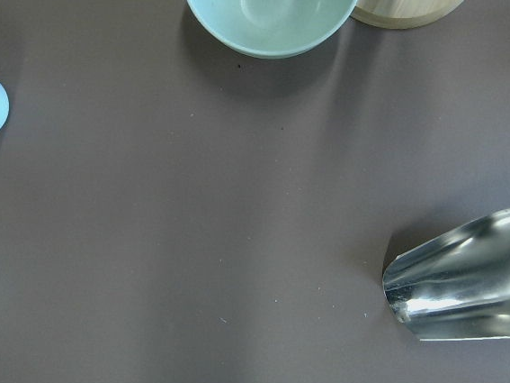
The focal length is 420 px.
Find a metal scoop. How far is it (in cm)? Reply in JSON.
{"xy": [478, 281], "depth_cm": 32.9}
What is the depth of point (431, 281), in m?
0.336
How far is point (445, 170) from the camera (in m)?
0.354
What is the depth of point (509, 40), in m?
0.358
